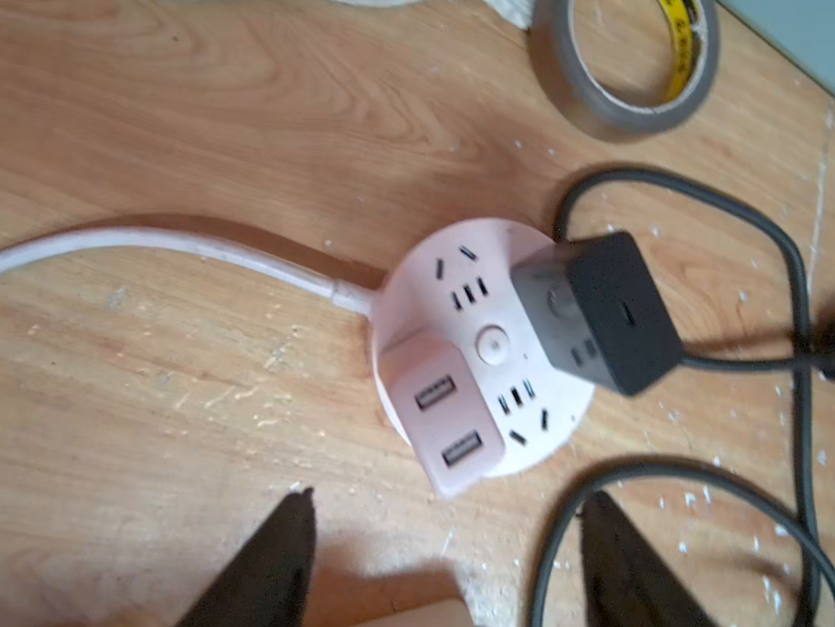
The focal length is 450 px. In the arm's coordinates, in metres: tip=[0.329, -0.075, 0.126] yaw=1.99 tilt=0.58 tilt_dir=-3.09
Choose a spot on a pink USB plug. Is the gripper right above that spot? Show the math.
Pink USB plug: at (443, 418)
Where the gripper would land: (407, 448)
Gap right in the image: about 0.011 m
Gap up in the image: about 0.008 m
Image right, in the arm's axes = (cos(yaw), sin(yaw)) = (cos(1.99), sin(1.99)) = (-0.407, 0.913)
Image up, in the arm's axes = (-sin(yaw), cos(yaw)) = (-0.913, -0.407)
Move = gap right * image right + gap up * image up = 0.011 * (-0.407, 0.913) + 0.008 * (-0.913, -0.407) = (-0.012, 0.007) m
Target = tip + move = (0.329, -0.075) + (-0.012, 0.007) = (0.317, -0.068) m
Distance to move = sqrt((-0.012)^2 + 0.007^2) = 0.014 m
Lined up (within 0.02 m)? 0.014 < 0.02, so yes
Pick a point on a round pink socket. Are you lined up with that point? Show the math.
Round pink socket: at (484, 349)
Where the gripper would land: (407, 448)
Gap right in the image: about 0.039 m
Gap up in the image: about 0.023 m
Image right, in the arm's axes = (cos(yaw), sin(yaw)) = (cos(1.99), sin(1.99)) = (-0.407, 0.913)
Image up, in the arm's axes = (-sin(yaw), cos(yaw)) = (-0.913, -0.407)
Move = gap right * image right + gap up * image up = 0.039 * (-0.407, 0.913) + 0.023 * (-0.913, -0.407) = (-0.037, 0.026) m
Target = tip + move = (0.329, -0.075) + (-0.037, 0.026) = (0.292, -0.049) m
Distance to move = sqrt((-0.037)^2 + 0.026^2) = 0.045 m
Lined up (within 0.02 m)? 0.045 >= 0.02, so no
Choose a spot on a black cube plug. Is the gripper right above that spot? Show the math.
Black cube plug: at (596, 315)
Where the gripper would land: (407, 448)
Gap right in the image: about 0.059 m
Gap up in the image: about 0.037 m
Image right, in the arm's axes = (cos(yaw), sin(yaw)) = (cos(1.99), sin(1.99)) = (-0.407, 0.913)
Image up, in the arm's axes = (-sin(yaw), cos(yaw)) = (-0.913, -0.407)
Move = gap right * image right + gap up * image up = 0.059 * (-0.407, 0.913) + 0.037 * (-0.913, -0.407) = (-0.058, 0.039) m
Target = tip + move = (0.329, -0.075) + (-0.058, 0.039) = (0.271, -0.036) m
Distance to move = sqrt((-0.058)^2 + 0.039^2) = 0.070 m
Lined up (within 0.02 m)? 0.070 >= 0.02, so no
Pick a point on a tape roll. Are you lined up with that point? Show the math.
Tape roll: at (622, 24)
Where the gripper would land: (407, 448)
Gap right in the image: about 0.125 m
Gap up in the image: about 0.177 m
Image right, in the arm's axes = (cos(yaw), sin(yaw)) = (cos(1.99), sin(1.99)) = (-0.407, 0.913)
Image up, in the arm's axes = (-sin(yaw), cos(yaw)) = (-0.913, -0.407)
Move = gap right * image right + gap up * image up = 0.125 * (-0.407, 0.913) + 0.177 * (-0.913, -0.407) = (-0.212, 0.042) m
Target = tip + move = (0.329, -0.075) + (-0.212, 0.042) = (0.117, -0.033) m
Distance to move = sqrt((-0.212)^2 + 0.042^2) = 0.216 m
Lined up (within 0.02 m)? 0.216 >= 0.02, so no
